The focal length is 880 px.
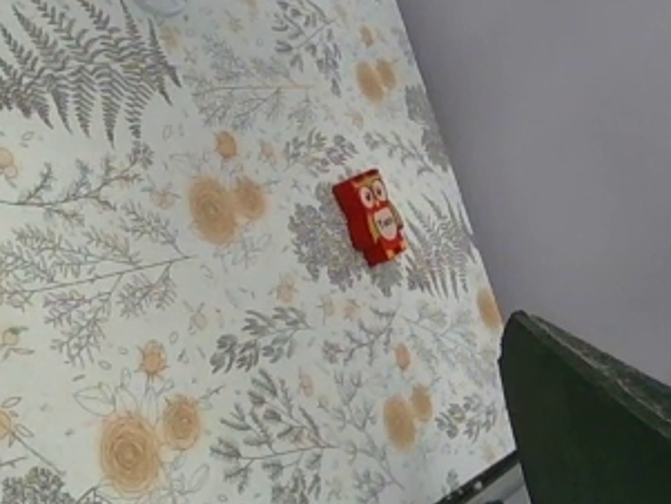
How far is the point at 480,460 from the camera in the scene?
0.736 meters

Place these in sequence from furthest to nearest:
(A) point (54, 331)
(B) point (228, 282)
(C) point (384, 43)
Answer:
(C) point (384, 43) > (B) point (228, 282) > (A) point (54, 331)

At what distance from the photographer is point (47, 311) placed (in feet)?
1.396

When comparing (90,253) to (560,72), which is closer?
(90,253)

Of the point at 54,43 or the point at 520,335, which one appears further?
the point at 54,43

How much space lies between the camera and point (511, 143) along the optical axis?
0.880 metres

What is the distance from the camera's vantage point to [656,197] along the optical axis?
0.816m

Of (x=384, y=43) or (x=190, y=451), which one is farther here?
(x=384, y=43)

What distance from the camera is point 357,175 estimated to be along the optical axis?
2.256 feet

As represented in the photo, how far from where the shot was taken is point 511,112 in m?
0.878

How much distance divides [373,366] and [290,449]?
123mm

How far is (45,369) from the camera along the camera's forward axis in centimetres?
41.4

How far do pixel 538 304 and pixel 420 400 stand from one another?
0.240 meters

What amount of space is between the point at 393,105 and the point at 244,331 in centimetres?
33.7

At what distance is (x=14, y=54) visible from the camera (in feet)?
1.497

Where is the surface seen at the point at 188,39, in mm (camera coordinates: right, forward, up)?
(-100, 586, 145)

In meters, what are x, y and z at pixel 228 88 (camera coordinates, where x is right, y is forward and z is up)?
(-0.075, 0.607, 0.115)

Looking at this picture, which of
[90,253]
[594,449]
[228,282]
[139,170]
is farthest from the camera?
[228,282]

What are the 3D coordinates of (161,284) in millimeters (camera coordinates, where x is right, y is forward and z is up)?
(-100, 496, -18)

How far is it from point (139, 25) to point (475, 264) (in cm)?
42.0

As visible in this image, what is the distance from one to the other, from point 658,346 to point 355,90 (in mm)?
363

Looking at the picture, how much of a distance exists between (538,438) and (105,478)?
33.4 centimetres

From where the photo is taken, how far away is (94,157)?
482mm
